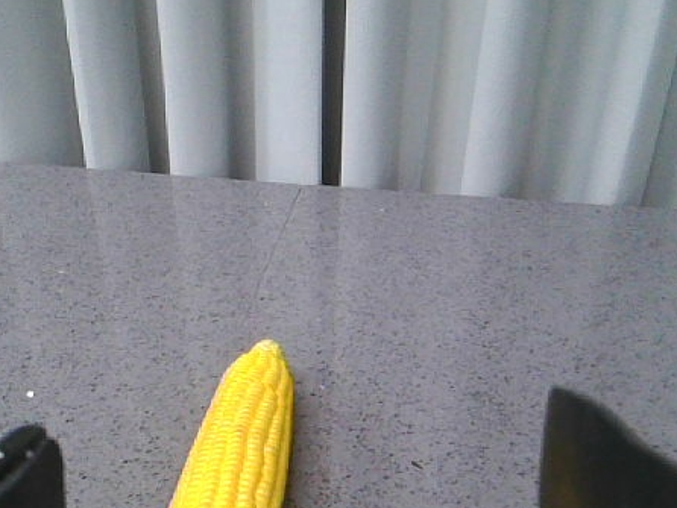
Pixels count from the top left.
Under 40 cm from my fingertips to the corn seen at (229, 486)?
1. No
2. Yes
2. Yes

